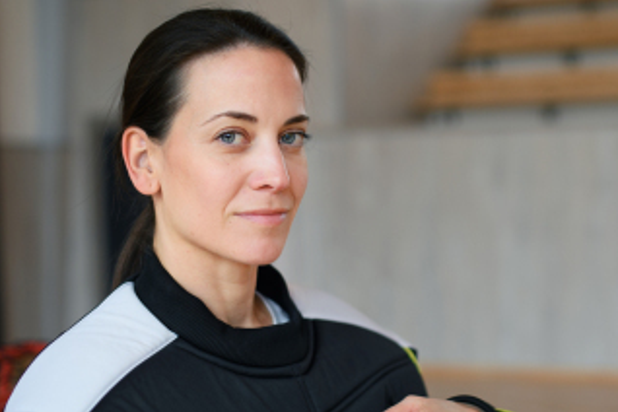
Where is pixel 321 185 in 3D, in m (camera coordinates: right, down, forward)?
(0.09, -0.14, 6.59)

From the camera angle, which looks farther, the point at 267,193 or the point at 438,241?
the point at 438,241

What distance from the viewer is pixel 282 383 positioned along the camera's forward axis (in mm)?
1227

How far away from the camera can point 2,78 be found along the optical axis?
7055mm

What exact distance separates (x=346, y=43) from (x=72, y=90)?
2236 millimetres

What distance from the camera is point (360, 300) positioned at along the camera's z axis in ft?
21.4

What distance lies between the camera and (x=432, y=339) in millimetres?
6287

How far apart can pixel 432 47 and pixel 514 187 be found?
6.74 ft

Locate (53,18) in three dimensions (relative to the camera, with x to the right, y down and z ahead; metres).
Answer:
(-1.93, -1.41, 7.41)

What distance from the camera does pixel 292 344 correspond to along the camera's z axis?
1263mm

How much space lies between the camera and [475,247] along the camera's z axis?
6207 mm

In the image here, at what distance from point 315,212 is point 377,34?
4.79 feet

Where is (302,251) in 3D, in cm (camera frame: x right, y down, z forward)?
(-5, 32, 668)

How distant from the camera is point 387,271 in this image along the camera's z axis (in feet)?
21.1

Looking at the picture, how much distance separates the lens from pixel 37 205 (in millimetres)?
7323

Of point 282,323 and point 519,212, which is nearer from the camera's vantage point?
point 282,323

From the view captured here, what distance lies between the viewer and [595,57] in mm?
7582

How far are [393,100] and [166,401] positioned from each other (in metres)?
6.33

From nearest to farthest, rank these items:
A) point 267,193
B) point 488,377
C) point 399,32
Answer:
1. point 267,193
2. point 488,377
3. point 399,32

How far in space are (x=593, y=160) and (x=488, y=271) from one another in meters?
0.97

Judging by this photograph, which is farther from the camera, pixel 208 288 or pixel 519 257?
pixel 519 257

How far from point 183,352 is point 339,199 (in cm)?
541

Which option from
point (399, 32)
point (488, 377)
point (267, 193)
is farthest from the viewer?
point (399, 32)
